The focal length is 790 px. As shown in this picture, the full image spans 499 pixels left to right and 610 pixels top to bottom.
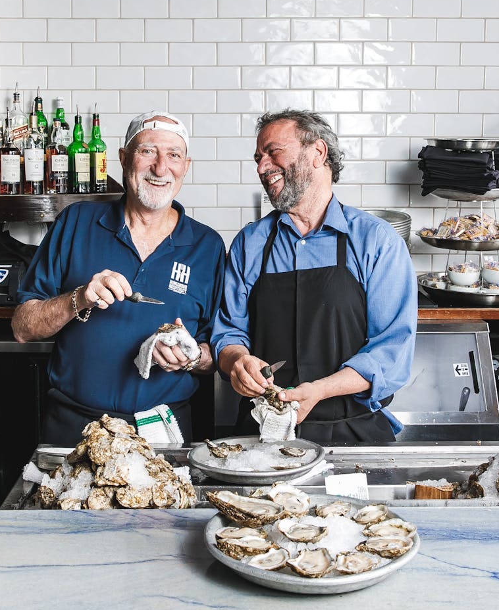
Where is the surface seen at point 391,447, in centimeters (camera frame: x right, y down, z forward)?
(37, 37, 205)

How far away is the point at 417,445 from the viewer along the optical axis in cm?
207

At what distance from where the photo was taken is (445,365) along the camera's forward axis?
3764 millimetres

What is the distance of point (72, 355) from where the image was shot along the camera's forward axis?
270 centimetres

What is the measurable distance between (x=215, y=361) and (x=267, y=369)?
388mm

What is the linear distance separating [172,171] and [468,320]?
68.9 inches

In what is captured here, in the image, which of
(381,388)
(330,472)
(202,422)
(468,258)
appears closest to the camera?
(330,472)

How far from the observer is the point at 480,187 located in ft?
13.1

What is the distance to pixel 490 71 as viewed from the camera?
4518 mm

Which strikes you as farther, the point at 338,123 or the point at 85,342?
the point at 338,123

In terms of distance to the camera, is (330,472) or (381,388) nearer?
(330,472)

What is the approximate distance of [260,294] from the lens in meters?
2.76

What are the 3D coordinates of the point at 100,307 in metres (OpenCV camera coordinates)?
(-0.45, 0.01, 2.41)

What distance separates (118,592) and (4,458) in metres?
2.90

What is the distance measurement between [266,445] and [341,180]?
286 centimetres

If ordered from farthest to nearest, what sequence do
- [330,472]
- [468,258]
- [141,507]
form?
[468,258] → [330,472] → [141,507]

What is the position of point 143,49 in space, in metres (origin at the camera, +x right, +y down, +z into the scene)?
(-0.60, -1.44, 4.49)

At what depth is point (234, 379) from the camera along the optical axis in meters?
2.42

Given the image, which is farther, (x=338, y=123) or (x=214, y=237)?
(x=338, y=123)

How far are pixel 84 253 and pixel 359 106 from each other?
2344 millimetres

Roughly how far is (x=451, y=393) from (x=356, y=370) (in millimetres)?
1378

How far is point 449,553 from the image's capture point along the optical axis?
4.49 feet

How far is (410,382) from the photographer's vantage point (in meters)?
3.72
